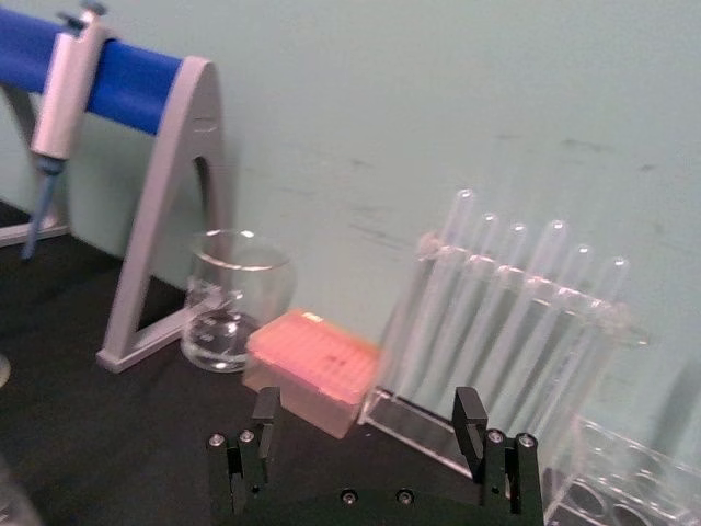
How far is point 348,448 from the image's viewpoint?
0.371m

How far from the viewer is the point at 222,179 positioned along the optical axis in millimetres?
426

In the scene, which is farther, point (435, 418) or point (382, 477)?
point (435, 418)

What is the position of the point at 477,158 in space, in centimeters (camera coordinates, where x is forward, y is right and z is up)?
(36.7, 11.0, 9.0)

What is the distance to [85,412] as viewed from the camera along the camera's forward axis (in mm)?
338

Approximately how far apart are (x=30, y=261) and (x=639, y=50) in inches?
25.29

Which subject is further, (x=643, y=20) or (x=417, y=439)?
(x=417, y=439)

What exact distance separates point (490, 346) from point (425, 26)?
0.944 feet

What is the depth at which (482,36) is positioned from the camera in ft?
1.124

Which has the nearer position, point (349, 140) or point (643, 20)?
point (643, 20)

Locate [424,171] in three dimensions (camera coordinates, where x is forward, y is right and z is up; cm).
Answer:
(38.8, 6.9, 8.3)

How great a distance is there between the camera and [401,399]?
448 millimetres

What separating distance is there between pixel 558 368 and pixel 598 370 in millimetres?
50

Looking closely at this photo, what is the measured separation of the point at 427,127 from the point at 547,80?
0.099 meters

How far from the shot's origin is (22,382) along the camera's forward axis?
34.9cm

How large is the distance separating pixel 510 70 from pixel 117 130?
45.4cm

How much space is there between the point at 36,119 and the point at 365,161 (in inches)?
16.04

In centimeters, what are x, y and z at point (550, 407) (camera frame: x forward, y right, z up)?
(38.5, 18.2, -12.9)

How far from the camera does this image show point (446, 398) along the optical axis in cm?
43.2

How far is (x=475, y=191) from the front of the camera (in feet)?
1.229

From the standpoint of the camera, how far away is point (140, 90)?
1.214 feet
